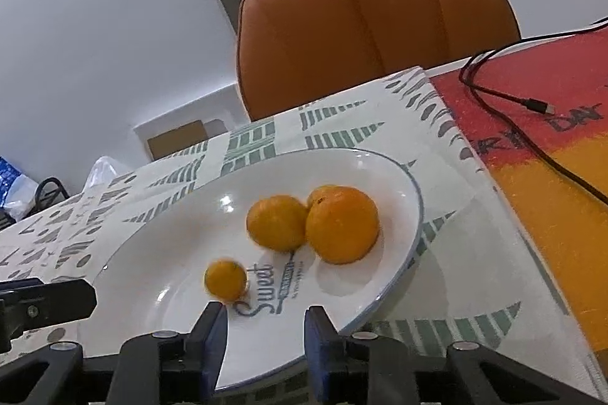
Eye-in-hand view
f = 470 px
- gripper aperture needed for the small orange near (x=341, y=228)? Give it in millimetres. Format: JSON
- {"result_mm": 41}
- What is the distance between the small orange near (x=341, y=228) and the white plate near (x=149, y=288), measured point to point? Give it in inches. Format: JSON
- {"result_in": 5.3}
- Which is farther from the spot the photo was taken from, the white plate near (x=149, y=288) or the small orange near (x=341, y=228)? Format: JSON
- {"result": "white plate"}
